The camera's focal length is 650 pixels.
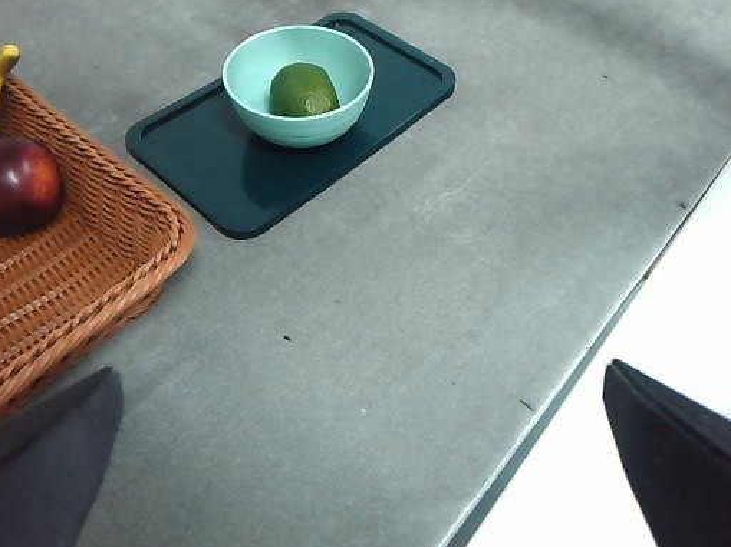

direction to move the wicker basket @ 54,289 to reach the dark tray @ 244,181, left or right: right
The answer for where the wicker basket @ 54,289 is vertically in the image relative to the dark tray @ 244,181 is down.
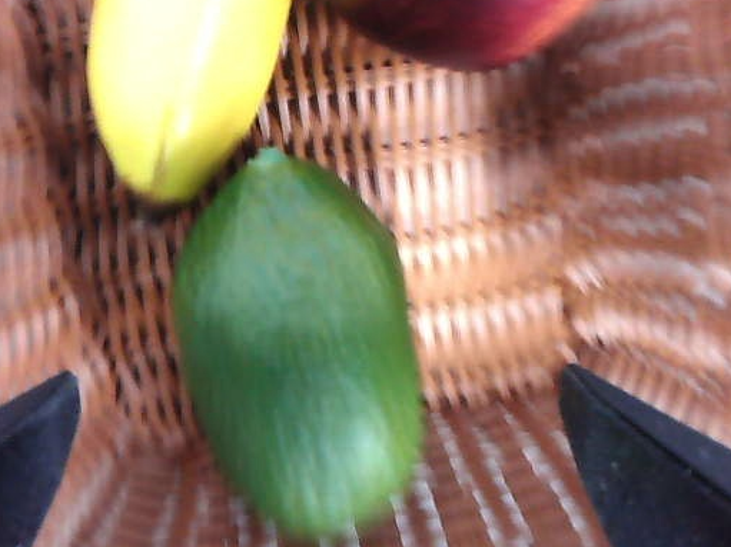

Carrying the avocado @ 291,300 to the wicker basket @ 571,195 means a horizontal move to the right in the frame.
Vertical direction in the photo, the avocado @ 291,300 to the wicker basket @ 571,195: up.
